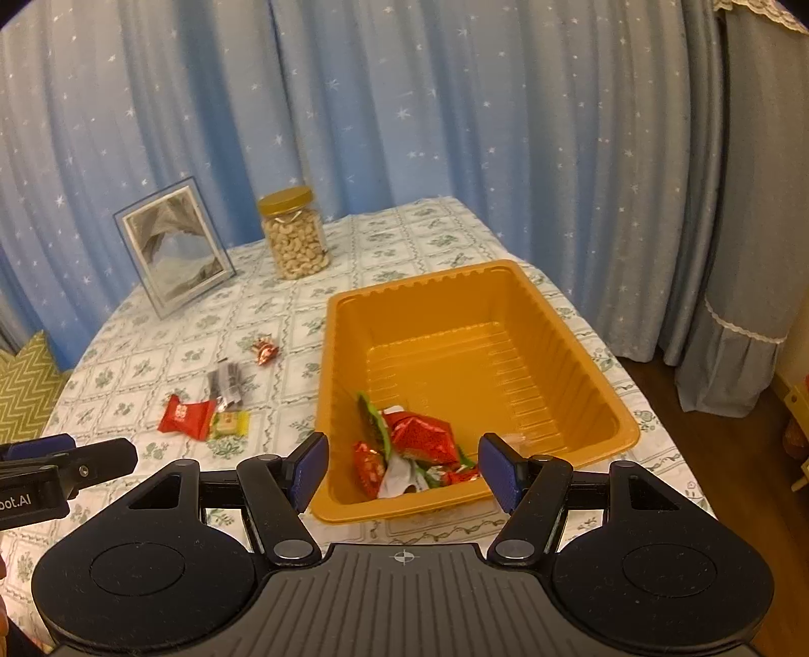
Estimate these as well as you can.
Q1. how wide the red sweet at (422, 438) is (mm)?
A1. 34 mm.

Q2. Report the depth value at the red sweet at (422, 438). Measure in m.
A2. 0.272 m.

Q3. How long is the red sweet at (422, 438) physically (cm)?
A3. 5.1 cm.

